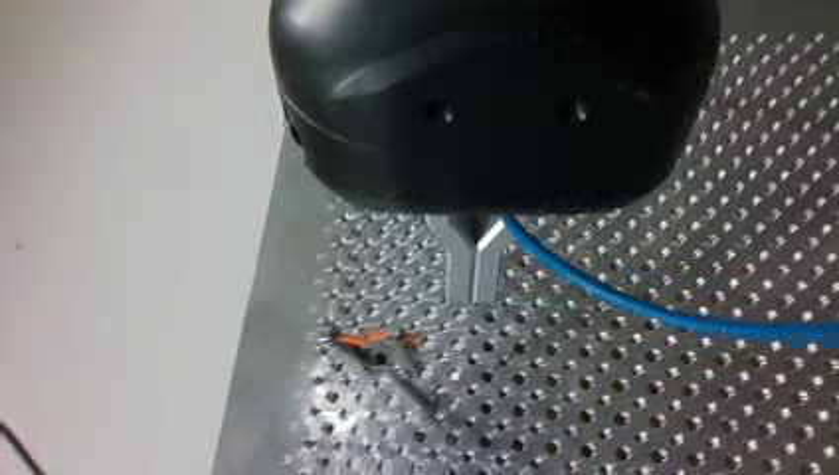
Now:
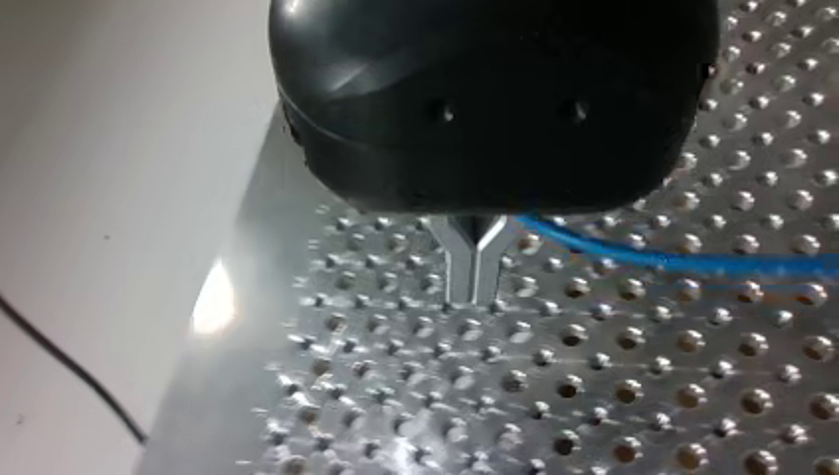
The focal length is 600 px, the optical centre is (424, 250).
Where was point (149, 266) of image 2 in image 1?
[158, 435]
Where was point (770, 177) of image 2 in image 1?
[604, 399]
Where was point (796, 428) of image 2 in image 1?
out of view
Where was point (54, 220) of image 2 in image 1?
[64, 383]
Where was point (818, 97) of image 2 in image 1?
[639, 337]
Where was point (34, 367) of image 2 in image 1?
out of view
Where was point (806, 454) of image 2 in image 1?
out of view
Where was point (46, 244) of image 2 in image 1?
[61, 406]
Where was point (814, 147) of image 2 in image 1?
[632, 379]
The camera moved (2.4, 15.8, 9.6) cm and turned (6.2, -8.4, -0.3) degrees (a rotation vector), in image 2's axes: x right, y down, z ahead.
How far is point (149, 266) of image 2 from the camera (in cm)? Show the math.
Same point in image 1: (158, 435)
Lens distortion: small
Corrected for the turn = (158, 435) rotated by (-6.2, 8.4, 0.3) degrees = (248, 496)
Shift in y = 496 - 266 = 230 px
Pixels from centre = 496 - 250 = 246 px
Depth = (focal length × move down - pixels from centre × move ahead) / shift = (600 × 15.8 - 246 × 9.6) / 230 = (9480 - 2361.6) / 230 = 7118.4 / 230 = 30.9 cm
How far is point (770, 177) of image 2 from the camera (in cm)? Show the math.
Same point in image 1: (604, 399)
Lens distortion: small
Corrected for the turn = (604, 399) rotated by (-6.2, 8.4, 0.3) degrees = (713, 483)
Shift in y = 483 - 177 = 306 px
Pixels from centre = 483 - 250 = 233 px
Depth = (focal length × move down - pixels from centre × move ahead) / shift = (600 × 15.8 - 233 × 9.6) / 306 = (9480 - 2236.8) / 306 = 7243.2 / 306 = 23.7 cm
